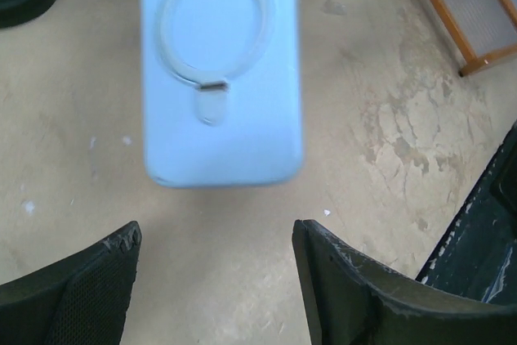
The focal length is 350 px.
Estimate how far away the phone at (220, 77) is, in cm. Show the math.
Actual size ≈ 7.2 cm
Opposite edges: (142, 79), (299, 75)
Apparent size = √((299 − 142)² + (79 − 75)²) = 157 px
Distance = focal length × actual size / apparent size = 350 × 7.2 / 157 = 16.1 cm
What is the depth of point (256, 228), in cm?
25.8
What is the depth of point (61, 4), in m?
0.252
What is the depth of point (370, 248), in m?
0.294
